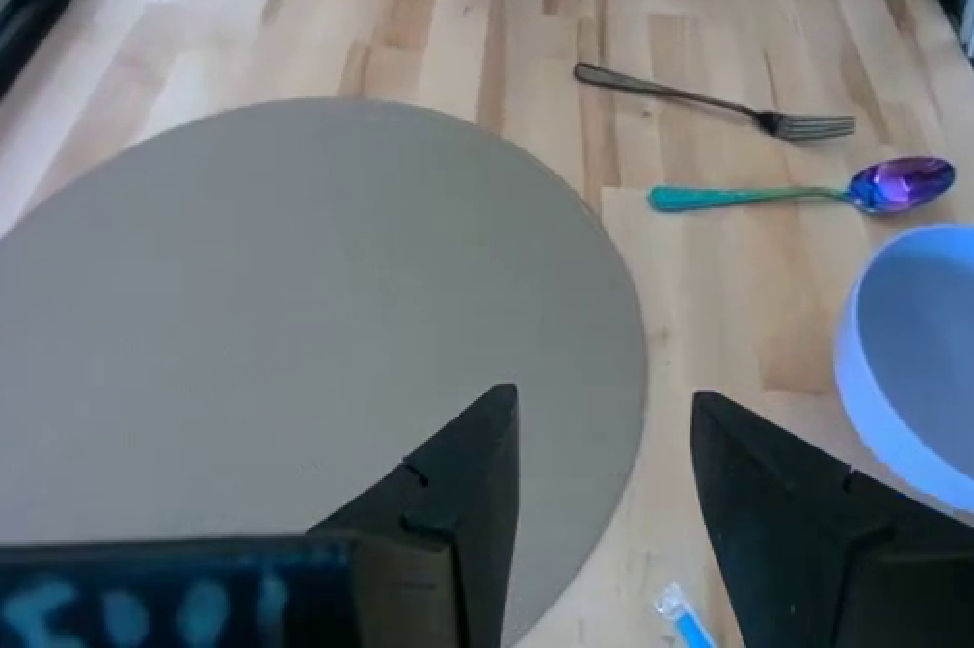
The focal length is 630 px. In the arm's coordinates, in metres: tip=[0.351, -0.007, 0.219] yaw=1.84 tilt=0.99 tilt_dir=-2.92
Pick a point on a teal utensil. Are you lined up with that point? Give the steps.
Teal utensil: pixel (901, 184)
Going straight down, the gripper lands at: (546, 629)
Offset right in the image ≈ 0.228 m
Offset up in the image ≈ 0.260 m
Image right, in the arm's axes = (cos(yaw), sin(yaw)) = (cos(1.84), sin(1.84)) = (-0.266, 0.964)
Image up, in the arm's axes = (-sin(yaw), cos(yaw)) = (-0.964, -0.266)
Move = offset right × image right + offset up × image up = 0.228 × (-0.266, 0.964) + 0.260 × (-0.964, -0.266) = (-0.311, 0.151) m
Target = tip + move = (0.351, -0.007) + (-0.311, 0.151) = (0.040, 0.144) m
Distance to move = √((-0.311)² + 0.151²) = 0.346 m
Lined up (within 0.02 m)? 0.346 ≥ 0.02, so no
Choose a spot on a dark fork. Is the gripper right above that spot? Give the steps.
Dark fork: pixel (797, 128)
Going straight down, the gripper lands at: (546, 629)
Offset right in the image ≈ 0.178 m
Offset up in the image ≈ 0.329 m
Image right, in the arm's axes = (cos(yaw), sin(yaw)) = (cos(1.84), sin(1.84)) = (-0.266, 0.964)
Image up, in the arm's axes = (-sin(yaw), cos(yaw)) = (-0.964, -0.266)
Move = offset right × image right + offset up × image up = 0.178 × (-0.266, 0.964) + 0.329 × (-0.964, -0.266) = (-0.365, 0.084) m
Target = tip + move = (0.351, -0.007) + (-0.365, 0.084) = (-0.014, 0.077) m
Distance to move = √((-0.365)² + 0.084²) = 0.375 m
Lined up (within 0.02 m)? 0.375 ≥ 0.02, so no
